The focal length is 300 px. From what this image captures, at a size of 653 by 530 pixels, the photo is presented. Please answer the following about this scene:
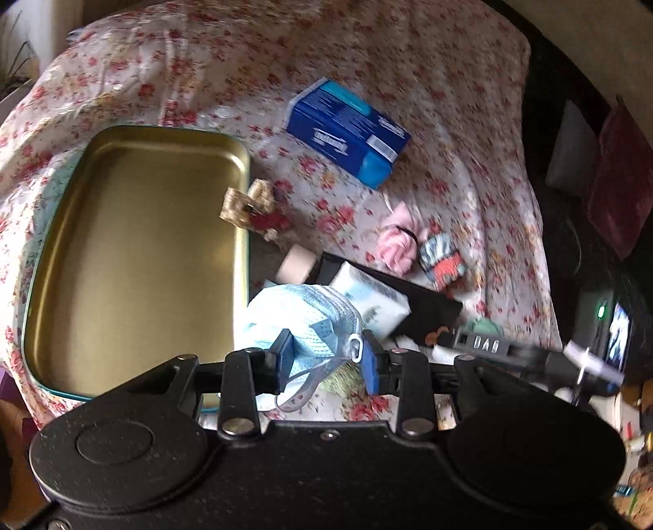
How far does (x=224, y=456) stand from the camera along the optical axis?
0.050 meters

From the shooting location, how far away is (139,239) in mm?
263

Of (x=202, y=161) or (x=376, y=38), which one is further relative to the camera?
(x=376, y=38)

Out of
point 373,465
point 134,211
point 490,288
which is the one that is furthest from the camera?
point 490,288

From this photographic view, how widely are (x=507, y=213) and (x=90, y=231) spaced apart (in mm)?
678

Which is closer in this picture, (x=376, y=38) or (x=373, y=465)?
(x=373, y=465)

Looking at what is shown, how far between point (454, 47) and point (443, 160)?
0.530 m

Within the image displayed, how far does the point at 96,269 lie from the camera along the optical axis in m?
0.230

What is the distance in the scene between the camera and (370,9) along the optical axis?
60.5 centimetres

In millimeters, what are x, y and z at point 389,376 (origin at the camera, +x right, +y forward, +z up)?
(21, 101, -39)

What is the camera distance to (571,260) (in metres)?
0.709

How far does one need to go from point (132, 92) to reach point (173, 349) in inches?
12.86

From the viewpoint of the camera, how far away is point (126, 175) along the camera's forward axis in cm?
28.3

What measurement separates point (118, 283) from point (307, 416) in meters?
0.216

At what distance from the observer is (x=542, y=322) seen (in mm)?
431

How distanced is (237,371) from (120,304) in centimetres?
21.7

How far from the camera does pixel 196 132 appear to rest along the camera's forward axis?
311 mm

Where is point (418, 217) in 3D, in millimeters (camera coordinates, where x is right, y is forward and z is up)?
(128, 422, 69)

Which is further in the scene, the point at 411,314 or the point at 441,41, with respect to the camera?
the point at 441,41

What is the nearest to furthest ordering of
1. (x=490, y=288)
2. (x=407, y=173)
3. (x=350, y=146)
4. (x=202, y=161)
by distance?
(x=202, y=161)
(x=350, y=146)
(x=490, y=288)
(x=407, y=173)

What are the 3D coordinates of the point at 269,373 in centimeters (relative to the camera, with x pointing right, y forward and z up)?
(-2.2, 10.3, -3.9)

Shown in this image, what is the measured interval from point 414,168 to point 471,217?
0.124 metres

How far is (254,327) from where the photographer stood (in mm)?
143
